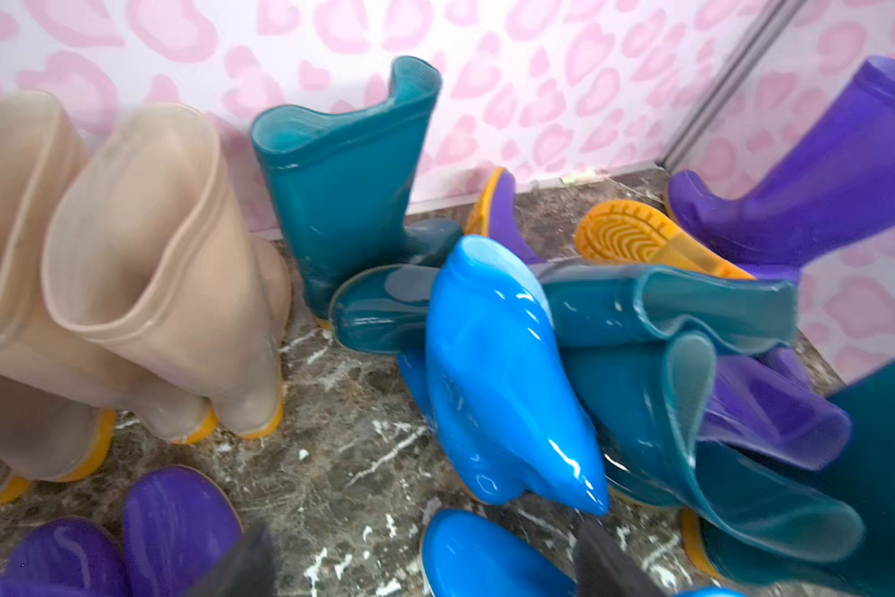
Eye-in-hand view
For a grab at the centre of this view, which way should the robot correct to get the shiny purple rubber rain boot at column 69, row 552, left or right?
Left.
If this photo were turned upside down, would the teal boot at column 337, row 163 show up to the right or left of the beige boot at column 153, row 191?
Left.
From the camera's spot, on which side of the bright blue boot at column 512, row 423 should I tell someone to look for the teal boot at column 337, row 163, left or right?
Left.
I want a half-size crop that includes the beige boot at column 153, row 191. Which half do I discard, right or left?
Right.
Measuring in pixels up from the bottom edge of the photo, is the beige boot at column 153, row 191 at a greater height than the bright blue boot at column 512, row 423?
Yes.
In the camera's view, which way would the shiny purple rubber rain boot at column 69, row 552 need to slide to line up with the bright blue boot at column 512, row 423: left or right?
Right.
